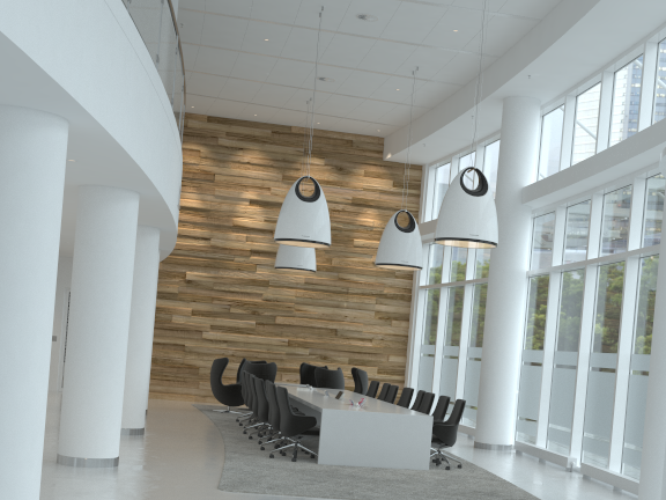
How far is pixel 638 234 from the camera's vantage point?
14.0 meters

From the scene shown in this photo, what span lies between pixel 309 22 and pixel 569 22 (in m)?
4.55

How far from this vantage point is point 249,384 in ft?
59.4

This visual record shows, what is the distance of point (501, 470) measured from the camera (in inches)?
560

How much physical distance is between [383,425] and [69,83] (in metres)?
7.41

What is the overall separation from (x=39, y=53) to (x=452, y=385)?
16.8 m

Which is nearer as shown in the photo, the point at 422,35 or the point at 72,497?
the point at 72,497

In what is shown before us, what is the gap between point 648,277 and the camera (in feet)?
44.4

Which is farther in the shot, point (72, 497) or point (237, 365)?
point (237, 365)

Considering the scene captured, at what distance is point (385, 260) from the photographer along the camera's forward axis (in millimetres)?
18366

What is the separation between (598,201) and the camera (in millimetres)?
15576

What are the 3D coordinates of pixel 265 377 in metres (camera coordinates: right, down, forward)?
(-1.33, 2.51, 20.13)

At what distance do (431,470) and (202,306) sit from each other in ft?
39.0

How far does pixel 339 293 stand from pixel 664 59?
1227 cm

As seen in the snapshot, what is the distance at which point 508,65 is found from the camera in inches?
680

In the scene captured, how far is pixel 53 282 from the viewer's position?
315 inches

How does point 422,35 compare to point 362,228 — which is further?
point 362,228

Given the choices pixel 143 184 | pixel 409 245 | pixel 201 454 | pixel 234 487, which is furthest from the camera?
pixel 409 245

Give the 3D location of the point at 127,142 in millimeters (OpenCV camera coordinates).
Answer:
(-1792, -921, 9324)

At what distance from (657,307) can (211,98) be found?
14.3 m

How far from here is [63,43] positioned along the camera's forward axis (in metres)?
7.02

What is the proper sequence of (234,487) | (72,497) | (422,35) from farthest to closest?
1. (422,35)
2. (234,487)
3. (72,497)

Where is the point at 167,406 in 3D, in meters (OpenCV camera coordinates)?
(-3.51, 3.32, 21.77)
